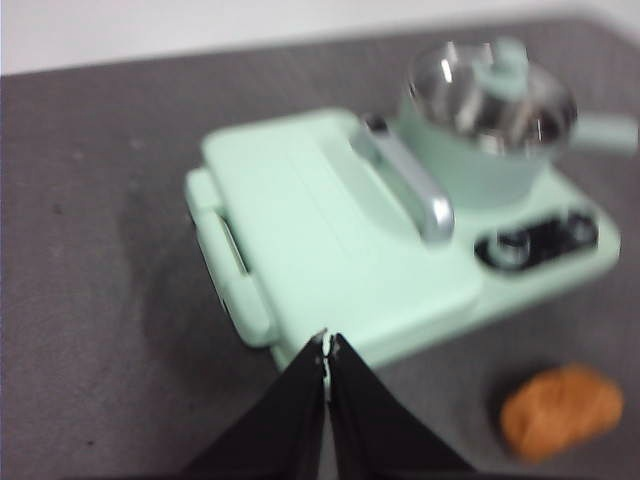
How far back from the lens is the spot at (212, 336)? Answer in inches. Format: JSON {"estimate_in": 15.4}
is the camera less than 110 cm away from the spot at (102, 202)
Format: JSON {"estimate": true}
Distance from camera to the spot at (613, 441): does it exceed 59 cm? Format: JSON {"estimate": false}
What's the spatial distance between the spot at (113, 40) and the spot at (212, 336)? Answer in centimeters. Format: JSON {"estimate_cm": 47.8}
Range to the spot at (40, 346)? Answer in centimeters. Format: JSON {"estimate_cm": 37.0}
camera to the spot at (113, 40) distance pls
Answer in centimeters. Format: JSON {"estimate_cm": 63.4}
